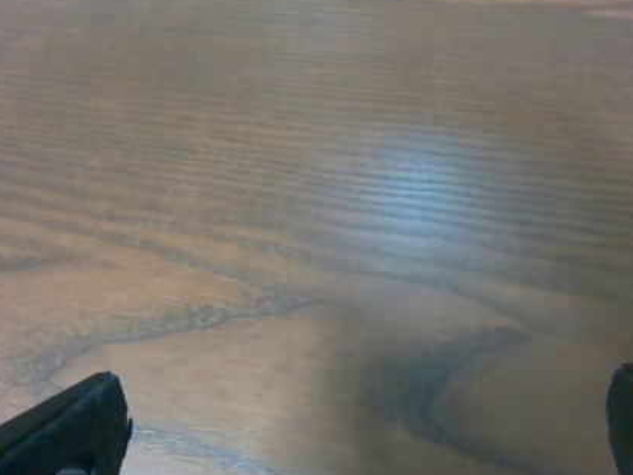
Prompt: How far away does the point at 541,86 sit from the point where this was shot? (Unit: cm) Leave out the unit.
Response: 23.3

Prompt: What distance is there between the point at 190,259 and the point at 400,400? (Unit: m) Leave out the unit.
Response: 0.102

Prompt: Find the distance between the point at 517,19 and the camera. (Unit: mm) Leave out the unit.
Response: 255

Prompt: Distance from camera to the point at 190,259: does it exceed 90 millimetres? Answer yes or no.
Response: Yes

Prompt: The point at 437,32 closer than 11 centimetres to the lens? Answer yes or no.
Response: No

